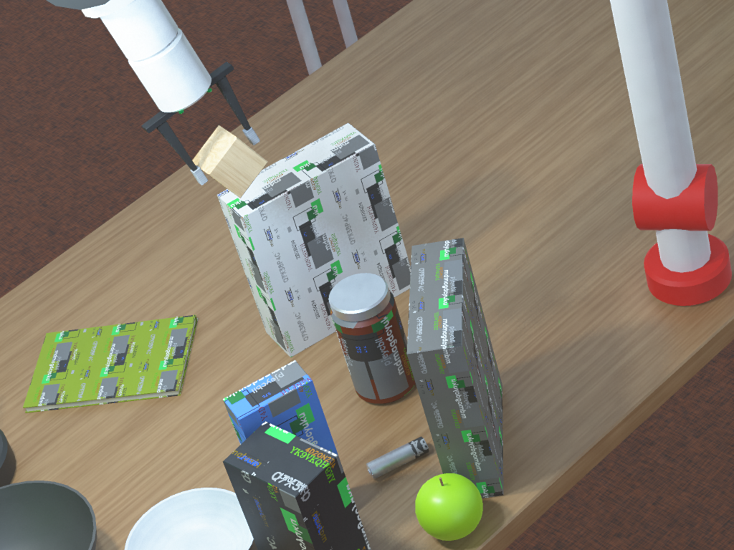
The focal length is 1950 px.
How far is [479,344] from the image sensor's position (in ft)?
6.429

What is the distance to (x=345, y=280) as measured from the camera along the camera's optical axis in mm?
2068

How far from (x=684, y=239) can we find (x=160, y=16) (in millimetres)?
626

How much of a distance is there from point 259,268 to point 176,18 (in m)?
2.381

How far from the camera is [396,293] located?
2.241 meters

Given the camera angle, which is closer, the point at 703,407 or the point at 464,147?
the point at 464,147

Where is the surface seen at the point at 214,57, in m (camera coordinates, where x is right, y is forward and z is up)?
(-0.331, 4.244, 0.472)

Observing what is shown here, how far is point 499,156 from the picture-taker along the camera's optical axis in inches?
94.66

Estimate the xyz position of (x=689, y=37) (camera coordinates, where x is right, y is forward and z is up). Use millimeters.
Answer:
(414, 2504, 304)

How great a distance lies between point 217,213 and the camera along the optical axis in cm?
245.3

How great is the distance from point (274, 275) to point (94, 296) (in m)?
0.336

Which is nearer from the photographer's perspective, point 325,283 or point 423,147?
point 325,283

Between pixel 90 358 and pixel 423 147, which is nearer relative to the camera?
pixel 90 358

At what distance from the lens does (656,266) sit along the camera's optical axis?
6.969ft

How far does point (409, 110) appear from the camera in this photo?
2.527m

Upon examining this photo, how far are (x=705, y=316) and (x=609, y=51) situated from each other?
1.782 ft

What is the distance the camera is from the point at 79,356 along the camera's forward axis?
2.282 metres
